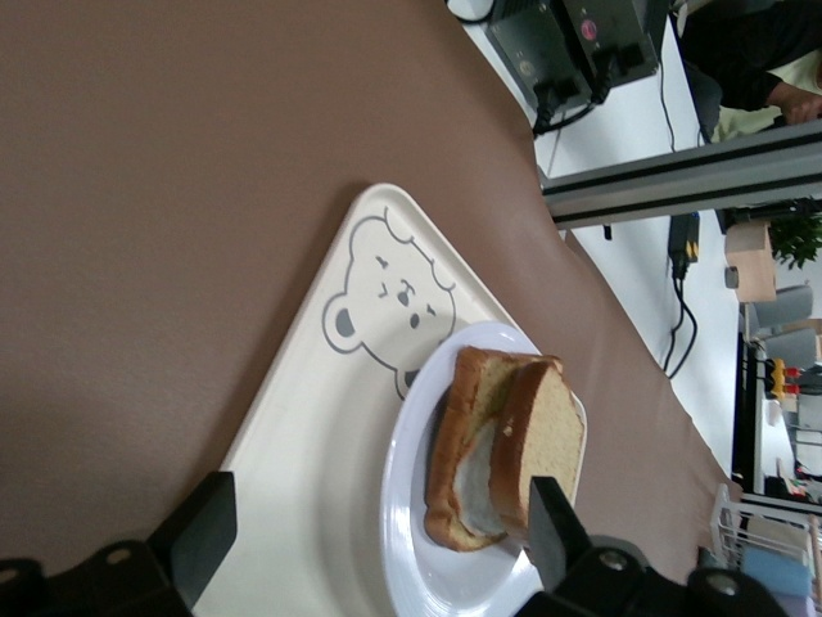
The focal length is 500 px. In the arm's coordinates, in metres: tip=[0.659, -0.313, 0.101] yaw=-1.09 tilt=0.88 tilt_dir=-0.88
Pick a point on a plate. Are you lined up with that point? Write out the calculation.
Plate: at (434, 581)
Going straight down, the gripper lands at: (220, 460)
Gap right in the picture ≈ 0.144 m
Gap up in the picture ≈ -0.102 m
Picture right, in the arm's axes = (cos(yaw), sin(yaw)) = (cos(-1.09), sin(-1.09)) = (0.462, -0.887)
Picture up, in the arm's axes = (-sin(yaw), cos(yaw)) = (0.887, 0.462)
Move = gap right * picture right + gap up * picture up = 0.144 * (0.462, -0.887) + (-0.102) * (0.887, 0.462) = (-0.024, -0.175) m
Goal = tip + move = (0.659, -0.313) + (-0.024, -0.175) = (0.635, -0.488) m
Length of the move = sqrt((-0.024)^2 + (-0.175)^2) = 0.177 m
Lined up (within 0.02 m)? 0.177 >= 0.02, so no
